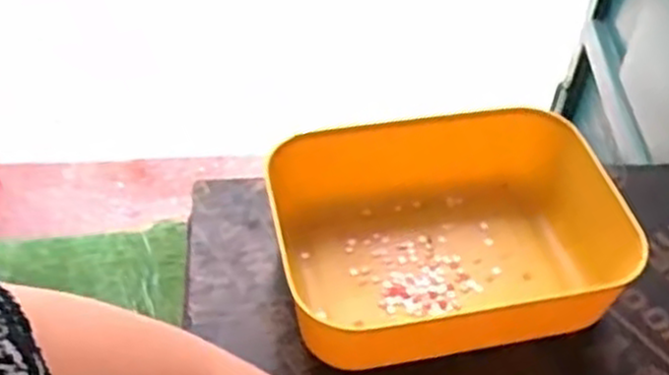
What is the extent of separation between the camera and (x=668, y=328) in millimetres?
449

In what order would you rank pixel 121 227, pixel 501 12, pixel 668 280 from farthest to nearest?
1. pixel 121 227
2. pixel 501 12
3. pixel 668 280

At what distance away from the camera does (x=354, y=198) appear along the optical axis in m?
0.50

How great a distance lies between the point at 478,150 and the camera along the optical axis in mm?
492

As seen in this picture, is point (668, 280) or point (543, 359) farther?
point (668, 280)

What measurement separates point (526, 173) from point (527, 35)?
909 millimetres

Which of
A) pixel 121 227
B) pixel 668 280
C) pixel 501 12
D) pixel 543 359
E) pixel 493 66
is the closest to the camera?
pixel 543 359

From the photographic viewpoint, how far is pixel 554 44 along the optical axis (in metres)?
1.41

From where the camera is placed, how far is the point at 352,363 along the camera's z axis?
0.40 meters

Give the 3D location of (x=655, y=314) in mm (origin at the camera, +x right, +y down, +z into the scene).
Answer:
(185, 73, 454)

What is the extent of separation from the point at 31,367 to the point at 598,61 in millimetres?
1204

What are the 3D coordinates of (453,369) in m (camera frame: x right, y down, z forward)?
(0.064, 0.098, 0.423)

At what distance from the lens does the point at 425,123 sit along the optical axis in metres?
0.48

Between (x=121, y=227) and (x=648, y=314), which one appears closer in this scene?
(x=648, y=314)

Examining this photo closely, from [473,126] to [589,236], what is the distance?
0.10 m

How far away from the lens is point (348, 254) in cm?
47.4

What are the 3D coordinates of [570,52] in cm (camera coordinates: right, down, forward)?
(43.4, -24.8, 144.1)

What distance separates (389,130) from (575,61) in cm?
106.4

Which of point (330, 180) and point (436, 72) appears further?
point (436, 72)

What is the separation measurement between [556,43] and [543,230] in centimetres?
99.2

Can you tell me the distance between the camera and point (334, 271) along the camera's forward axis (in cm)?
46.8

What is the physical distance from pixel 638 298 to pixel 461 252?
0.348ft

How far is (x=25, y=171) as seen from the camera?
171.7 cm
